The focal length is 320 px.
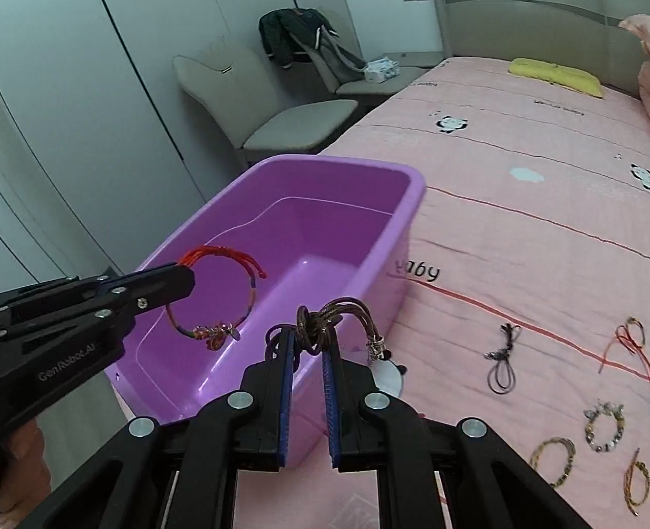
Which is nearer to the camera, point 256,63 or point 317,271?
point 317,271

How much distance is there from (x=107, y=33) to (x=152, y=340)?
121.4 cm

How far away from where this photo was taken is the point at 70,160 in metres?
0.838

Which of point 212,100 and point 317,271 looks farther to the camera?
point 212,100

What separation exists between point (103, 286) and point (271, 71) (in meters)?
1.599

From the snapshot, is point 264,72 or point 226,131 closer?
point 226,131

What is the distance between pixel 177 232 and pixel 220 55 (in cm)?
112.4

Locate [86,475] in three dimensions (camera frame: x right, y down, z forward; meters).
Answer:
(-0.050, 0.045, 0.041)

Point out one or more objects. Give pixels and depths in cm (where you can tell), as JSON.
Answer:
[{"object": "red string bracelet", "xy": [629, 336]}, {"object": "brown leather cord bracelet", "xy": [335, 315]}, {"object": "black cord", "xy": [501, 364]}, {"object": "bin", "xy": [356, 169], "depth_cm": 37.4}, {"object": "pink bedspread", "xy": [535, 236], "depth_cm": 44.8}, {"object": "bead bracelet", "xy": [604, 423]}]

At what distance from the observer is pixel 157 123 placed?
3.483 ft

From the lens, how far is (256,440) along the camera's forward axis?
6.5 cm

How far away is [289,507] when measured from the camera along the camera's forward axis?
0.881 feet

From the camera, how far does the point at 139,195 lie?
1.120m

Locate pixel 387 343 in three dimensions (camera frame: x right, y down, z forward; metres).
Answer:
(0.081, 0.102, 0.392)

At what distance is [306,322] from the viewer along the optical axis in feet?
0.415

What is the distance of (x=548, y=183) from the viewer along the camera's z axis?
528 millimetres

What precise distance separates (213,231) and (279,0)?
1.629 meters

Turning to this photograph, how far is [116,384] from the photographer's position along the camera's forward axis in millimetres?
215
